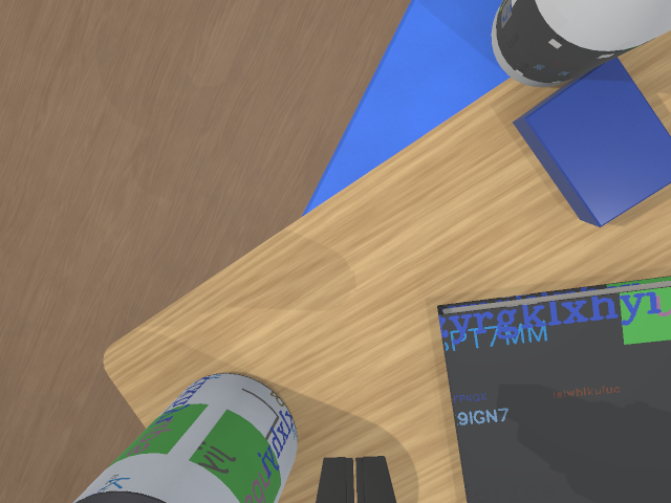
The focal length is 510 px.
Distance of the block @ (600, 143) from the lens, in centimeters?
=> About 20.7 centimeters.
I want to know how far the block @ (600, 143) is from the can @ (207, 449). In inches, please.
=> About 8.0 inches.
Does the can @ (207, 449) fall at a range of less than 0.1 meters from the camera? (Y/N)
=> N.
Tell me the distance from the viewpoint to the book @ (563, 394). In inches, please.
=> About 9.5 inches.
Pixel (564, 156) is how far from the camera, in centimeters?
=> About 21.0 centimeters.
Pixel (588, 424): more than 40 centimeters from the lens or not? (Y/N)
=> N.
